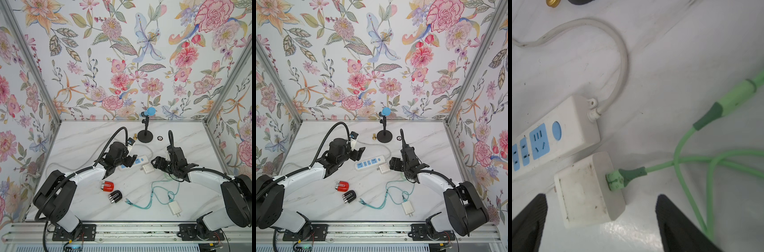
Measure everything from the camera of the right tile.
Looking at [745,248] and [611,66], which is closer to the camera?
[745,248]

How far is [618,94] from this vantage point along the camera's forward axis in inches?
6.16

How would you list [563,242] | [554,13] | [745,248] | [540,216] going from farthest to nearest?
[554,13] > [563,242] > [745,248] > [540,216]

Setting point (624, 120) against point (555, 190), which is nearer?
point (624, 120)

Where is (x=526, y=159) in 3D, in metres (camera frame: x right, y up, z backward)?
(-0.141, -0.040, -0.165)

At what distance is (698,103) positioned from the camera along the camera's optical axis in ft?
0.439

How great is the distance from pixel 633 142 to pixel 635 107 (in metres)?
0.032

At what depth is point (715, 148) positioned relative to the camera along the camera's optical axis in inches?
5.10

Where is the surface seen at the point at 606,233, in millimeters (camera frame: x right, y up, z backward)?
(-34, -104, -155)

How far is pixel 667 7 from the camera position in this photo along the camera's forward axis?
0.476 ft

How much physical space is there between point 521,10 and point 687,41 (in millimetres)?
311

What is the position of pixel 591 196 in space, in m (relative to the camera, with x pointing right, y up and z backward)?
(-0.040, -0.056, -0.123)

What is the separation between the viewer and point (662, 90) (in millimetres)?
143

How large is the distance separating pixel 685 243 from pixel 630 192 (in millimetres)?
79

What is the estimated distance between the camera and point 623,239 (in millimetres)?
149

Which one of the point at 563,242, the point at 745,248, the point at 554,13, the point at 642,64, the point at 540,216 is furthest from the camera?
the point at 554,13

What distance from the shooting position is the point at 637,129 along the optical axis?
14.9 cm

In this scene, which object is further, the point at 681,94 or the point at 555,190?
the point at 555,190

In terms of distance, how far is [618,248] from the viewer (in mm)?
151

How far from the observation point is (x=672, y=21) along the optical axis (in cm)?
14.3

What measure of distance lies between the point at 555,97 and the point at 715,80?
0.182 meters

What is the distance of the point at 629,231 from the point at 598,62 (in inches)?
6.64

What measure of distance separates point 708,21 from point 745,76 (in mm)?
51
